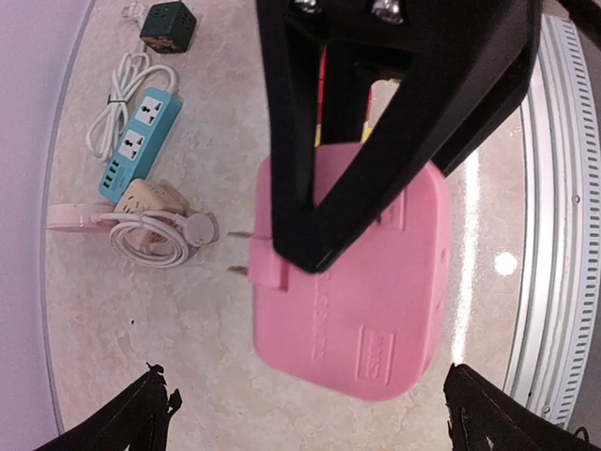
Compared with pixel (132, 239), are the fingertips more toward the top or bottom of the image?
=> bottom
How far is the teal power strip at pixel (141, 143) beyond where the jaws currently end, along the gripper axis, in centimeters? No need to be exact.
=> approximately 33 centimeters
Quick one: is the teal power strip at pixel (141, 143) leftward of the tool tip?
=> yes
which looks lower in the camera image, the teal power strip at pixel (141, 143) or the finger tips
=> the finger tips
